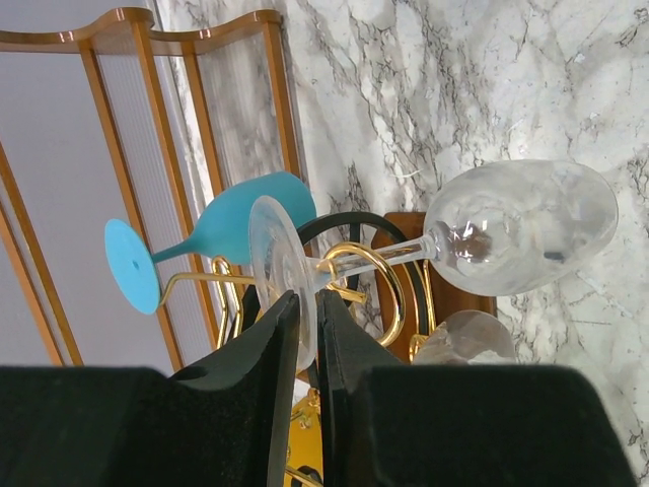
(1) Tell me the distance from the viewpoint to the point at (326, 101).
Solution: 45.5 cm
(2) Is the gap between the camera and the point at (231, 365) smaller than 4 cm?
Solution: no
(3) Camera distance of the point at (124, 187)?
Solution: 49.9 cm
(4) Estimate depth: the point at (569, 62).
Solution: 30.1 cm
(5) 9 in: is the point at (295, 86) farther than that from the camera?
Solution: yes
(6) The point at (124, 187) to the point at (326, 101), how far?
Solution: 27.4 cm
